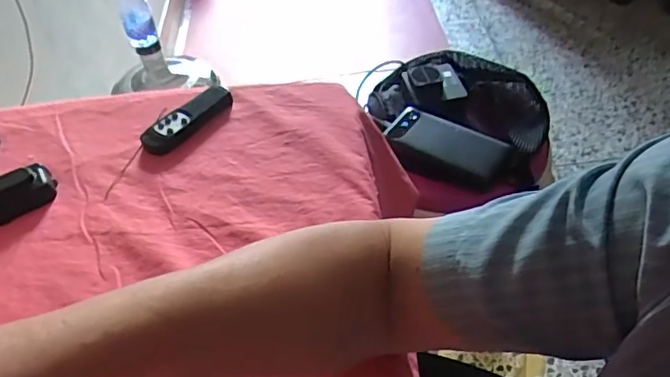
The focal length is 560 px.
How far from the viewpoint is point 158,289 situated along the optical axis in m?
0.268

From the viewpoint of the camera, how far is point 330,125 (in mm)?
618

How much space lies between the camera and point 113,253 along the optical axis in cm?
51.2

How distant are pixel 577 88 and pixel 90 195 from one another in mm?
1781

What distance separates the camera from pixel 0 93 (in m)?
1.098

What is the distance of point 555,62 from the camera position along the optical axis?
2038 millimetres

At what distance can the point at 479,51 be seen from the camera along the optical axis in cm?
222.2

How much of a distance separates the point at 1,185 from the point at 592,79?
192.5 cm

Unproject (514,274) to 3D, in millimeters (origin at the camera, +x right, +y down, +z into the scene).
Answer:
(98, 47, 305)

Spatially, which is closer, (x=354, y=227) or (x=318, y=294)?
(x=318, y=294)

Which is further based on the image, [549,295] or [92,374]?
[549,295]

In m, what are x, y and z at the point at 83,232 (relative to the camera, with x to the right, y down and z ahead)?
(-0.239, 0.042, 0.533)

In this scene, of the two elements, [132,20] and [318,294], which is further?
[132,20]

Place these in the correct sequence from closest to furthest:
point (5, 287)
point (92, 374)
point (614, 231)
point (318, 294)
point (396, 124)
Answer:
point (92, 374) < point (614, 231) < point (318, 294) < point (5, 287) < point (396, 124)

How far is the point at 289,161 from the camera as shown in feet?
1.915

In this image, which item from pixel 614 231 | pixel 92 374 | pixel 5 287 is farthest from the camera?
pixel 5 287

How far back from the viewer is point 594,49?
2.141m

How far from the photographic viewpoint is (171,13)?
2409 mm

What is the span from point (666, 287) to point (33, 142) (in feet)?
2.052

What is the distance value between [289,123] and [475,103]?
29.0cm

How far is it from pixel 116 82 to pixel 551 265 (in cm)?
131.4

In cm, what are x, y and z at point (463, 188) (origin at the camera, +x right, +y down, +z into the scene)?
(15.9, 0.0, 69.2)

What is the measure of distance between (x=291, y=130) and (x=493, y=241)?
33.5cm
